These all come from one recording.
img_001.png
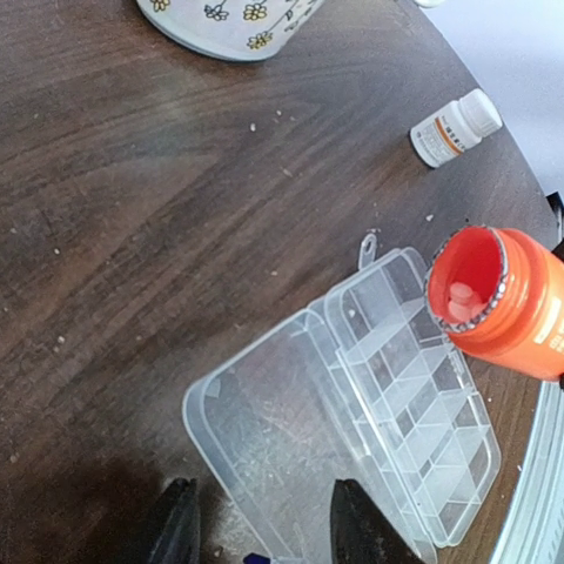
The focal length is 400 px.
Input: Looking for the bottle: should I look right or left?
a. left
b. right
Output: b
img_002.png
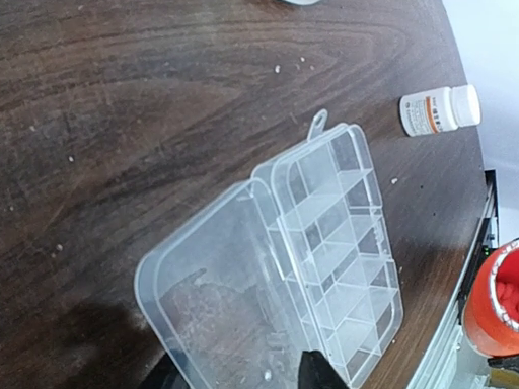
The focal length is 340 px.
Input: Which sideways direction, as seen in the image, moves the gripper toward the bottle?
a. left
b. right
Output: b
